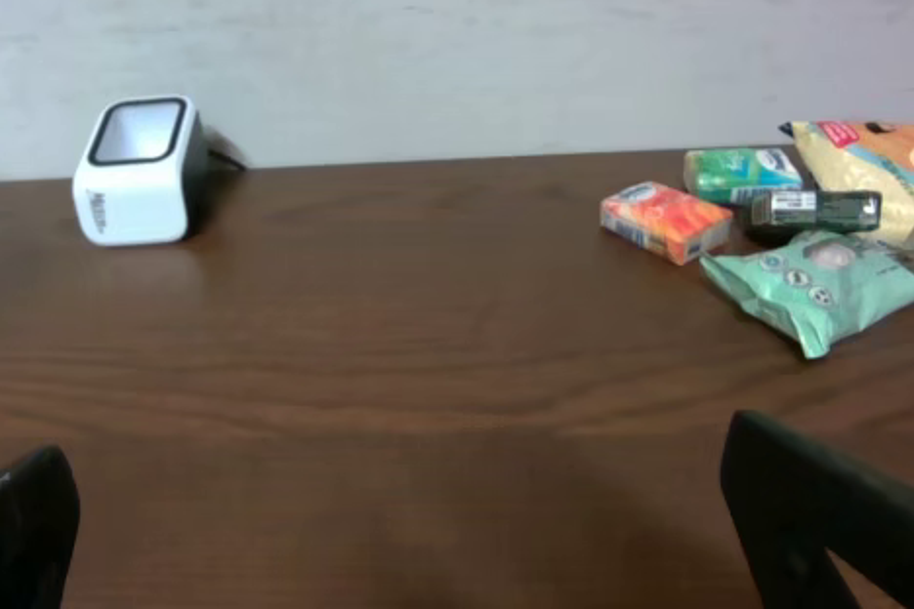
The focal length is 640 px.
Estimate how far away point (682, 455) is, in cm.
29.7
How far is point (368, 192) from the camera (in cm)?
56.6
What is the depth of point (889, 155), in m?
0.432
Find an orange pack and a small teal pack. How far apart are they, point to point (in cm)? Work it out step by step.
Orange pack: at (670, 221), depth ≈ 42.2 cm
Small teal pack: at (731, 176), depth ≈ 46.9 cm
Offset across the image ≈ 7.6 cm
Depth offset = 46.9 - 42.2 = 4.7 cm
Straight-line distance = √(offset across the image² + depth offset²) = √(7.6² + 4.7²) = 8.9 cm
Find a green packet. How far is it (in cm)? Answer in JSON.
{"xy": [823, 285], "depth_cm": 34.6}
